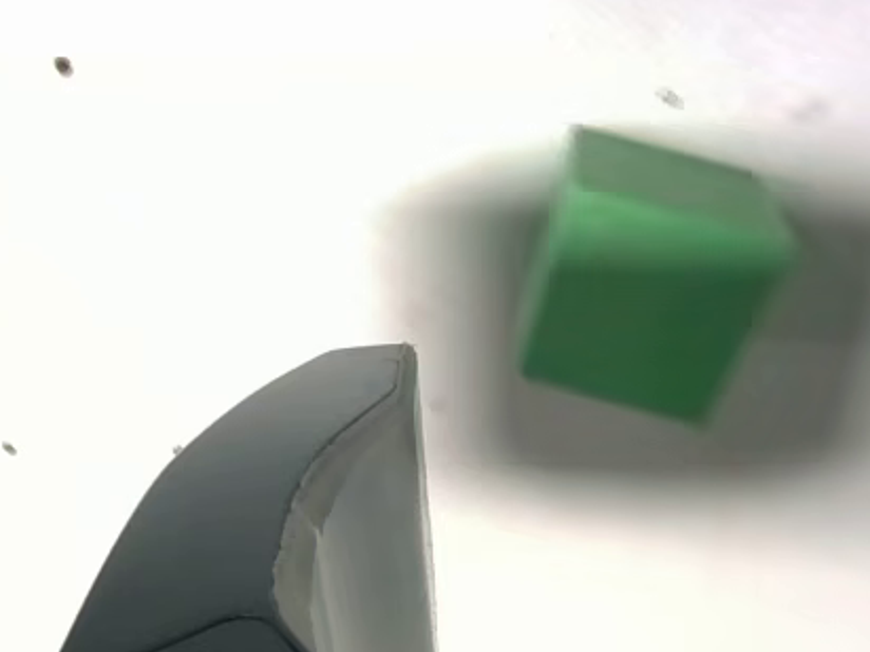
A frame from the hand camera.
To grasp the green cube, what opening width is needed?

0.040 meters

